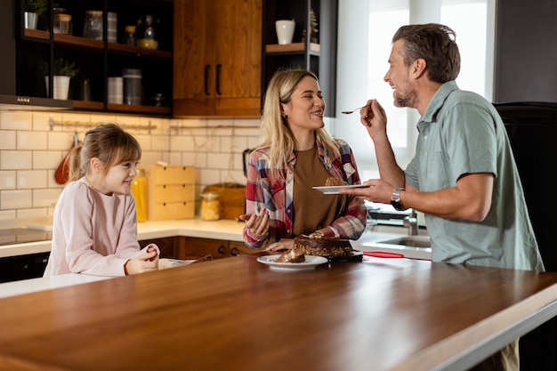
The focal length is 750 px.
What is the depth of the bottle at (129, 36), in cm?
482.4
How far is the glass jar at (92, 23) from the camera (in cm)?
451.6
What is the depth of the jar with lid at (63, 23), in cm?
432.8
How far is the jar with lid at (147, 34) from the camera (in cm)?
490.6
